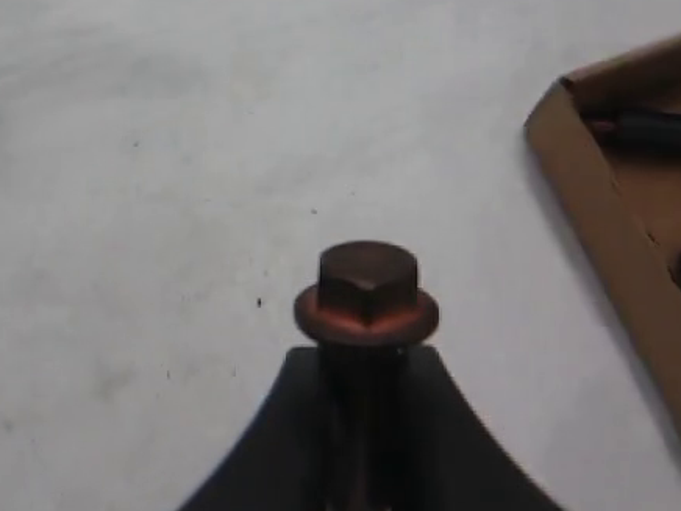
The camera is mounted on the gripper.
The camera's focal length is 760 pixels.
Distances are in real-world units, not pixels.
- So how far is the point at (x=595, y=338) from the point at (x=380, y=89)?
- Between the point at (x=595, y=338) and the point at (x=380, y=89), the distance is 0.128 m.
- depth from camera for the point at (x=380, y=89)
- The depth of the point at (x=380, y=89) is 0.304 m.
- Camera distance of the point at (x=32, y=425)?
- In camera coordinates, the point at (x=32, y=425) has a depth of 0.277 m.
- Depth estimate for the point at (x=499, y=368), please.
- Seen from the camera, the point at (x=499, y=368) lies at a depth of 0.287 m.
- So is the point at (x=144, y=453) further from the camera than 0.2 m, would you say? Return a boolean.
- true
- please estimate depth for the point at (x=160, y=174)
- The distance from the camera to the point at (x=160, y=174) comes out to 0.295 m.
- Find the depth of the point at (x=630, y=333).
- Seen from the camera, the point at (x=630, y=333) lies at a depth of 0.290 m.
